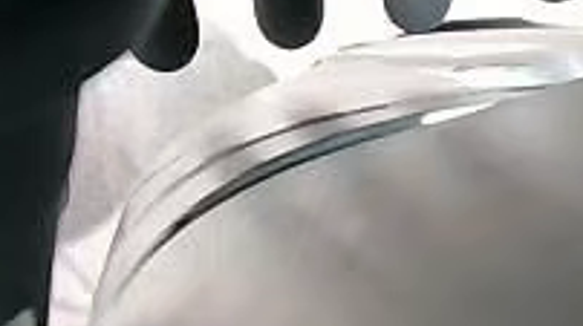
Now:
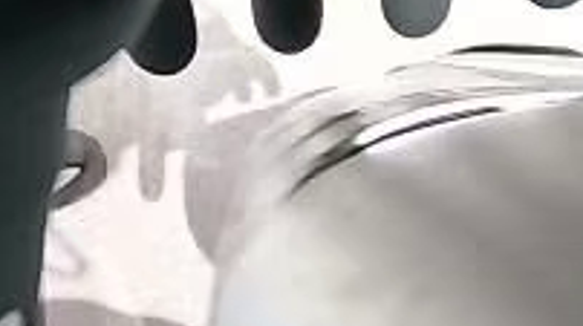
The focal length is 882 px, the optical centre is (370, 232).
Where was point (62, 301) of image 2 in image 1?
out of view
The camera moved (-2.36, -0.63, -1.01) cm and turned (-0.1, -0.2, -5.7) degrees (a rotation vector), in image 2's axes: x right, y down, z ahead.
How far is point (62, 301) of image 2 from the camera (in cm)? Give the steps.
Same point in image 1: out of view, so can't triangulate
Depth ≈ 78.6 cm
